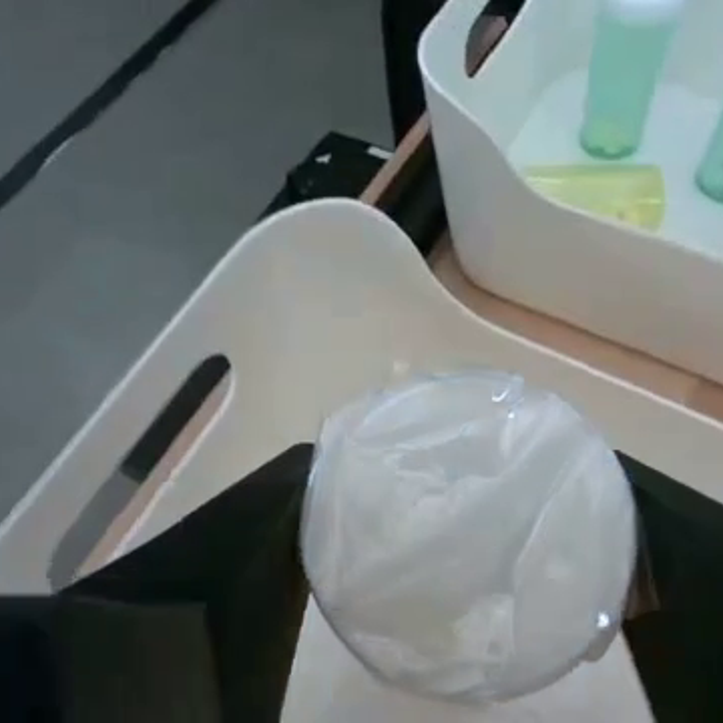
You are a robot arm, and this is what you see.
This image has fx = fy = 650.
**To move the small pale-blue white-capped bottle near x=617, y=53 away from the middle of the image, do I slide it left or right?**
right

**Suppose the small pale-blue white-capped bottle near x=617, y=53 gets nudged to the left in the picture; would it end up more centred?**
yes

